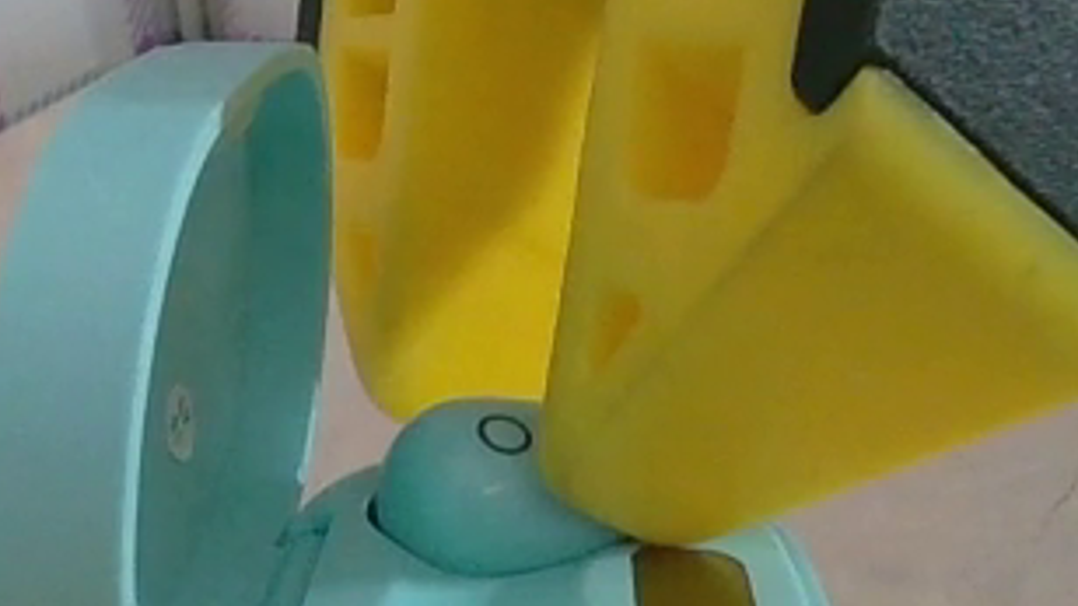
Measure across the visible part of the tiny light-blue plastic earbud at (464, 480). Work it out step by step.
Physical span ≈ 1.4 cm
Endpoints: (421, 415), (526, 572)
Span in the image = √((526 - 421)² + (572 - 415)²) = 189 px
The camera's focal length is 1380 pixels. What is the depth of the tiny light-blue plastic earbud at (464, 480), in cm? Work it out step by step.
Distance = focal length · physical span / span in the image = 1380 · 1.4 / 189 = 10.2 cm
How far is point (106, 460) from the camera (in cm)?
6.0
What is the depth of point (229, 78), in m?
0.08
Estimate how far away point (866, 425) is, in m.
0.09
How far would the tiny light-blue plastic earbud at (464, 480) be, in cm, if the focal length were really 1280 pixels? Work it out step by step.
Distance = focal length · physical span / span in the image = 1280 · 1.4 / 189 = 9.5 cm
